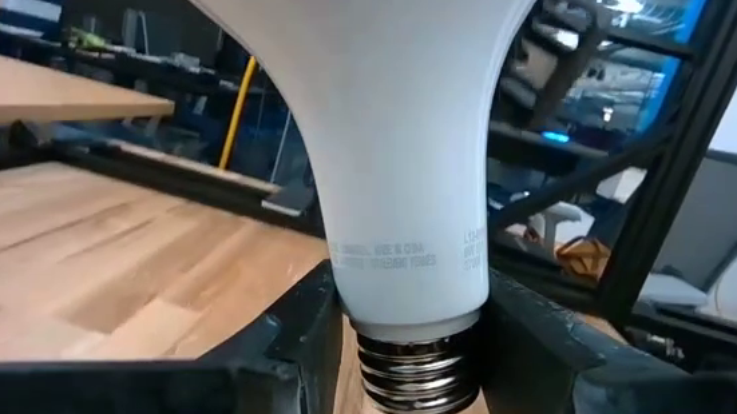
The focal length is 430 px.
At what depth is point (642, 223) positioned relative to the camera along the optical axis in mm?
511

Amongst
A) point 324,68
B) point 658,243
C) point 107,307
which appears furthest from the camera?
point 658,243

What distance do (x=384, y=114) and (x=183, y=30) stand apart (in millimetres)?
2346

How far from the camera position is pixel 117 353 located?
0.25 meters

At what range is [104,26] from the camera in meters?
1.91

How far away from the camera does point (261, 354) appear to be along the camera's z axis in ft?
0.20

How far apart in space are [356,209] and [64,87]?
2.957ft

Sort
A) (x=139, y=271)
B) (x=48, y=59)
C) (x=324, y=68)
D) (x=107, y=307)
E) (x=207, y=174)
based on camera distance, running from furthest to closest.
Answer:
(x=48, y=59), (x=207, y=174), (x=139, y=271), (x=107, y=307), (x=324, y=68)

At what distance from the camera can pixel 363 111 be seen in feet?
0.23

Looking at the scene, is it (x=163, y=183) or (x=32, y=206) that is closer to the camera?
(x=32, y=206)

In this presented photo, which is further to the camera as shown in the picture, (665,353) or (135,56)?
(135,56)

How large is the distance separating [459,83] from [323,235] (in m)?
0.46

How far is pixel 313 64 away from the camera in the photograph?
0.229ft

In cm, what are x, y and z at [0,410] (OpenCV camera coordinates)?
(-3.1, 1.7, 3.6)

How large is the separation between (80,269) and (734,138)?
1.59 meters

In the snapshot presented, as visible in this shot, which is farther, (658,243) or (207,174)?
(207,174)

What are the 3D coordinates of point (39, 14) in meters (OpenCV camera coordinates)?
(-1.340, -0.787, 1.695)

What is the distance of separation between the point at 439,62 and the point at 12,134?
63.8 cm

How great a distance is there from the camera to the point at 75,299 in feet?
0.95

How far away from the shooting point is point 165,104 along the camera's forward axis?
2.920ft

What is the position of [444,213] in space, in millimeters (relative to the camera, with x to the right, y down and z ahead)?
(13, 1, 77)

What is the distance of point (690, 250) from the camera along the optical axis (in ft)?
3.92

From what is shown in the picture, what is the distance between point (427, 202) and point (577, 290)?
54.4 centimetres
